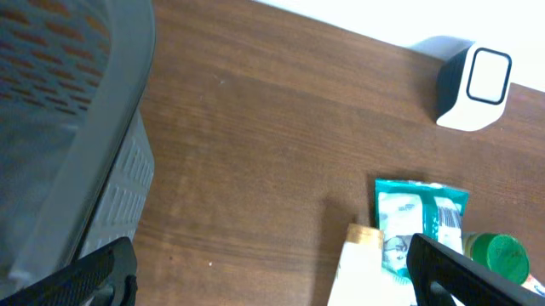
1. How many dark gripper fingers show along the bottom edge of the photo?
Two
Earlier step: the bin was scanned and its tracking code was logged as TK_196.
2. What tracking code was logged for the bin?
The tracking code logged for the bin was TK_196.
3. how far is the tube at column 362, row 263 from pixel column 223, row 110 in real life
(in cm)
29.2
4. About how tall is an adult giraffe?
About 5 metres
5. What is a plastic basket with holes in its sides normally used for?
Holding or carrying items
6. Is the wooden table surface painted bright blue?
No, the table surface is brown.
